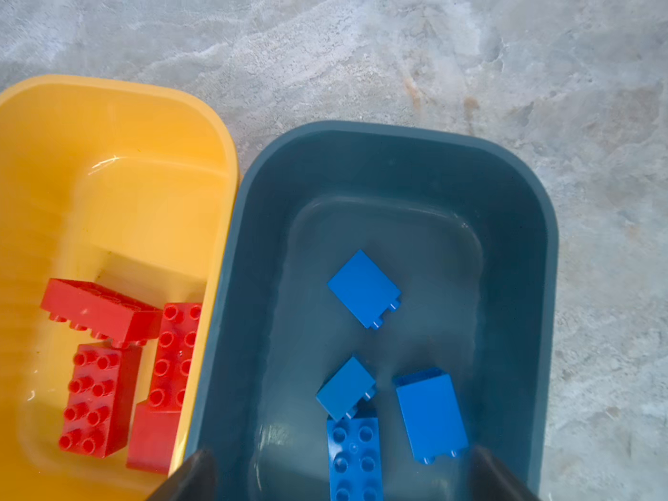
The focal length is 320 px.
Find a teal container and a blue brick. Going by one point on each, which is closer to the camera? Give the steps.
Teal container: at (434, 200), depth ≈ 21.6 cm
Blue brick: at (354, 453), depth ≈ 19.3 cm
Depths: 19.3 < 21.6
Answer: blue brick
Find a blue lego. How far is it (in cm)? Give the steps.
Pixel: (361, 286)
Edge pixels: (342, 267), (384, 311)
Apparent span = √((384 − 342)² + (311 − 267)²) = 61 px
Physical span ≈ 3.8 cm
Depth = focal length × physical span / apparent span = 320 × 3.8 / 61 = 19.9 cm
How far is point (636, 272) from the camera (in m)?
0.21
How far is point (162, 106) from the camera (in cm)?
18.4
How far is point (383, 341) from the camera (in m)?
0.22
